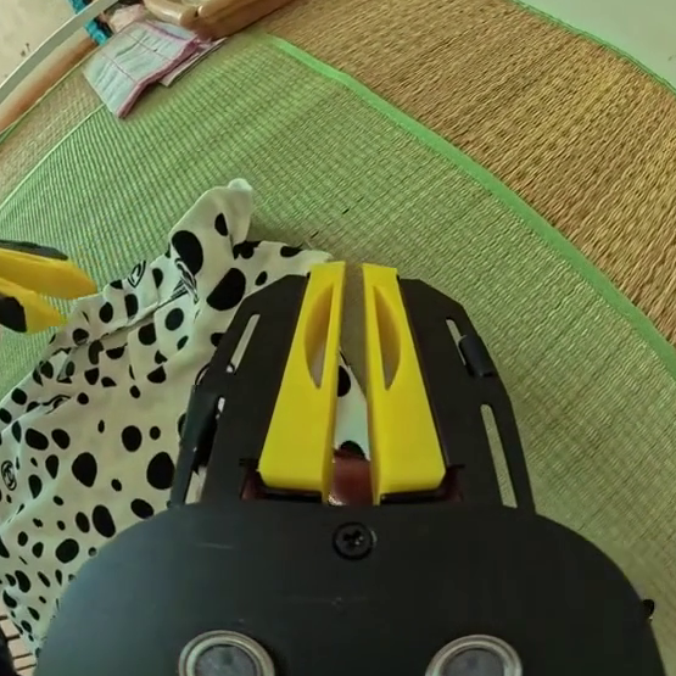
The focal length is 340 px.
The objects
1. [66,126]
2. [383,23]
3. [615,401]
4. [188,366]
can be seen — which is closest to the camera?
[615,401]

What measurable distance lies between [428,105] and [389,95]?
0.04 meters

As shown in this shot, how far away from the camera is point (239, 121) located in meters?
0.31

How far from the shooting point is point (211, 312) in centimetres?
24.1

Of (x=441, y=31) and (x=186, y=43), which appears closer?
(x=441, y=31)

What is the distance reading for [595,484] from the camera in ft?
0.60

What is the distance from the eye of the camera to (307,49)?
31.5 cm

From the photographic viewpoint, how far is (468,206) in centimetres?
23.4

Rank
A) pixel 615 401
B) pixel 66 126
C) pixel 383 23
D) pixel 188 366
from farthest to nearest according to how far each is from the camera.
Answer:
pixel 66 126, pixel 383 23, pixel 188 366, pixel 615 401

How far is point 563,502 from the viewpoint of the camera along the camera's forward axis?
188mm

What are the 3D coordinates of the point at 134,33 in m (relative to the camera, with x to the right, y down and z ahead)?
(-0.414, -0.559, 0.413)

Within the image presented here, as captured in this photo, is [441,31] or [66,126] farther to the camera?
[66,126]

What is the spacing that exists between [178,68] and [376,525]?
55.2cm

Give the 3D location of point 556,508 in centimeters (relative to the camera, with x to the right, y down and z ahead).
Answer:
(14.2, 12.1, 18.8)

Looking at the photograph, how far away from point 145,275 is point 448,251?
26.5 cm

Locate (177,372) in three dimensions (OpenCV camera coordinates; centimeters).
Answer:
(-12.7, 3.0, 25.6)

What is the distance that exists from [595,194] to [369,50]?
0.941ft

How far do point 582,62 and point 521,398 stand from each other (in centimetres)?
36.5

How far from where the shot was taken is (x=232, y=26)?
1.107 ft

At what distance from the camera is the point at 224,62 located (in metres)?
0.34

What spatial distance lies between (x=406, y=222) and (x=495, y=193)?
3.00 inches

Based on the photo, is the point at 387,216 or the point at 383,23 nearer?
the point at 387,216

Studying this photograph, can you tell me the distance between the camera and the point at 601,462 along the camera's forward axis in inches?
7.29
